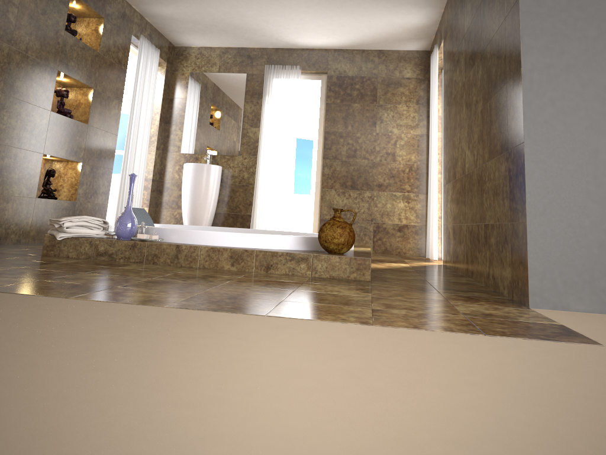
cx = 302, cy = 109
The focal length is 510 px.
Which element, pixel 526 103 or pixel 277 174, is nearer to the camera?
pixel 526 103

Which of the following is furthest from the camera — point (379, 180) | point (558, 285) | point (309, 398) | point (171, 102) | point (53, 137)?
point (171, 102)

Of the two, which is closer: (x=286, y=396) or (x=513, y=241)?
(x=286, y=396)

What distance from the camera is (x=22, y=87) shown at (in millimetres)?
3906

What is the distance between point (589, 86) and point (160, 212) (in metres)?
5.27

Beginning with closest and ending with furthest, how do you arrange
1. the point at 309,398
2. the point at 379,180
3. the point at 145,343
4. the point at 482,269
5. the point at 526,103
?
the point at 309,398 → the point at 145,343 → the point at 526,103 → the point at 482,269 → the point at 379,180

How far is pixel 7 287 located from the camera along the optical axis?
1840 mm

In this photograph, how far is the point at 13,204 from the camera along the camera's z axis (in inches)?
152

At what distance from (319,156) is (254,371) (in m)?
5.39

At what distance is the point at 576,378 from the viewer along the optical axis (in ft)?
3.65

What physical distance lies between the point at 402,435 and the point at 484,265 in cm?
250

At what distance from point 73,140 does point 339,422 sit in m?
4.37

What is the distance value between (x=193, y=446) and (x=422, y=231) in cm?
558

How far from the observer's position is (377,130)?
6272 mm

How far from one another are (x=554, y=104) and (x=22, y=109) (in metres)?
3.65

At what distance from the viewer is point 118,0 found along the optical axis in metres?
5.31

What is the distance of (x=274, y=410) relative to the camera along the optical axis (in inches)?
32.1

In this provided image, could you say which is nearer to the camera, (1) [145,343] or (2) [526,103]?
(1) [145,343]

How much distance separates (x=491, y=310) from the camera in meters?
2.04

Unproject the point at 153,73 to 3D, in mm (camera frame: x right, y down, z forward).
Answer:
(-1790, -431, 6127)

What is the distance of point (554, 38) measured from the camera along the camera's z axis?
242cm

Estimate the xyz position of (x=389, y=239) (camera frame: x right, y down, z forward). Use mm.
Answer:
(1005, 1515, 5971)

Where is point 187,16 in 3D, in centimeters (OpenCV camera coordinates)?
(-131, -106, 581)
